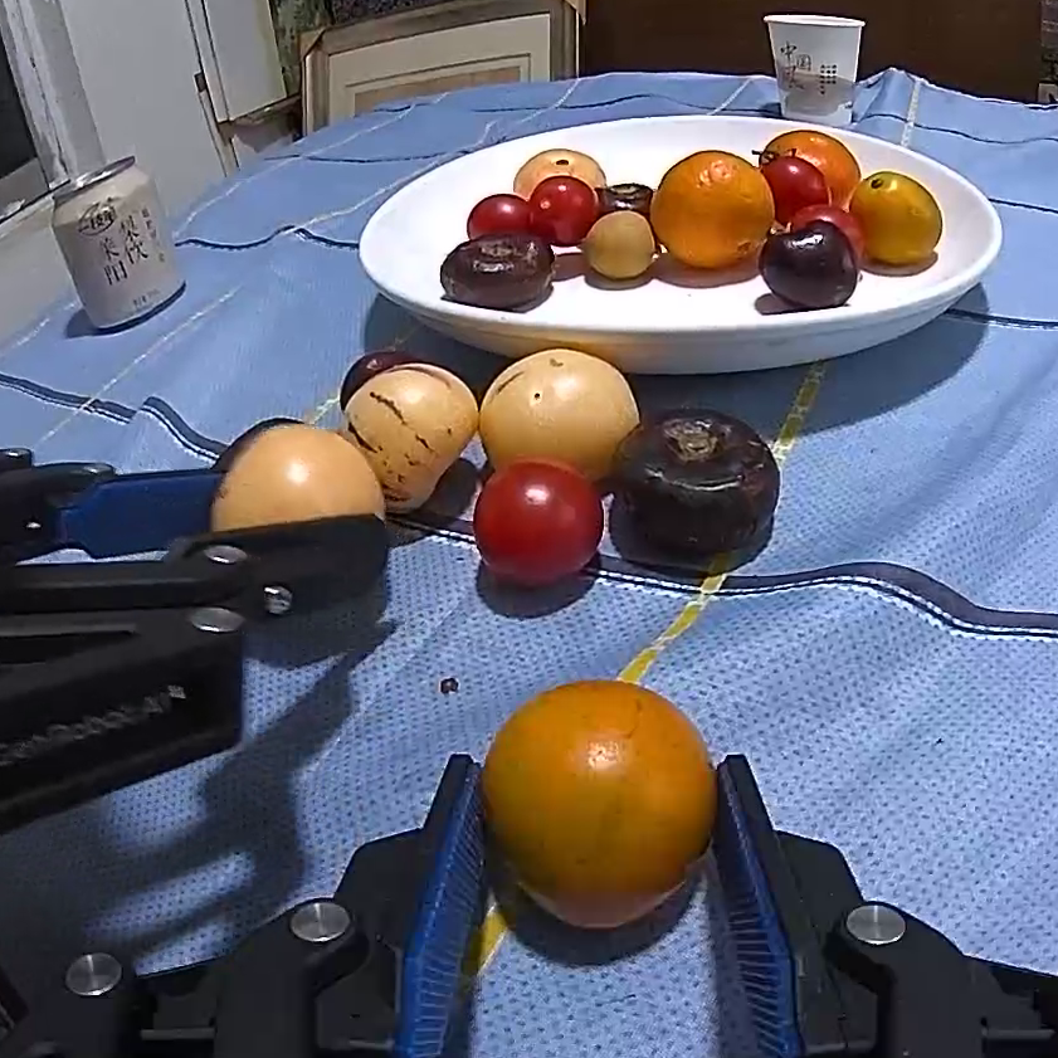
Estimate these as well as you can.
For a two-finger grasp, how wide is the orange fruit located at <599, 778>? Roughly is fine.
3 centimetres
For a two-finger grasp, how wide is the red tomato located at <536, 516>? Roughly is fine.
3 centimetres
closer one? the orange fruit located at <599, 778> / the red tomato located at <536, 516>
It's the orange fruit.
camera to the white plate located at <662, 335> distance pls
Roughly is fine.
It's 20 centimetres away.
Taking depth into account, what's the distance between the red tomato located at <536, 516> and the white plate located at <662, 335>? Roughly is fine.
It comes to 7 centimetres.
